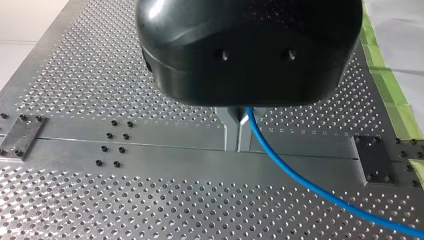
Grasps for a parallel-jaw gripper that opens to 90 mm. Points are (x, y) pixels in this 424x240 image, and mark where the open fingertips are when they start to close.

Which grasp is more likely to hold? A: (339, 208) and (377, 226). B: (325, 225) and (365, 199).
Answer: B

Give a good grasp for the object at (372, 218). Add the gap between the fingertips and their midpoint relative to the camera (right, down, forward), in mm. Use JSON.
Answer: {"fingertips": [[352, 205], [358, 228]], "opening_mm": 31, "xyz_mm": [172, 107, 376]}

